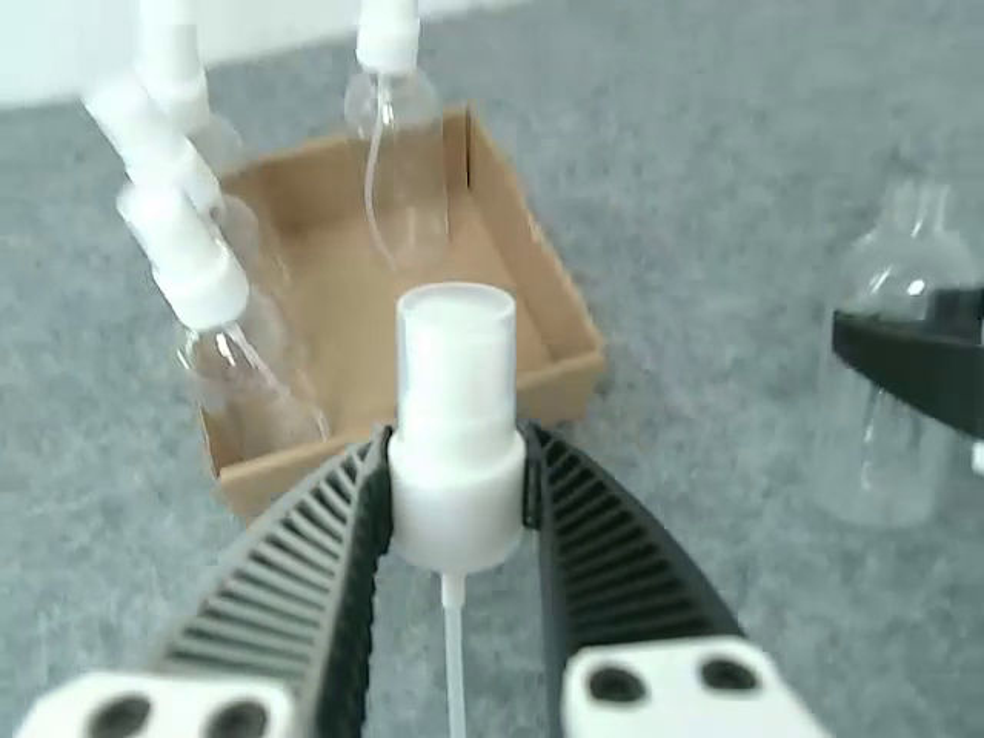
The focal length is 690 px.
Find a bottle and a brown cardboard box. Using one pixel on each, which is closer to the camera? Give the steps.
Bottle: at (394, 111), depth ≈ 29.2 cm
Brown cardboard box: at (305, 191), depth ≈ 34.9 cm
Comparison: 29.2 < 34.9
Closer to the camera: bottle
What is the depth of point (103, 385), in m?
0.344
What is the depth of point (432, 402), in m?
0.115
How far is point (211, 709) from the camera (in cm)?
7.2
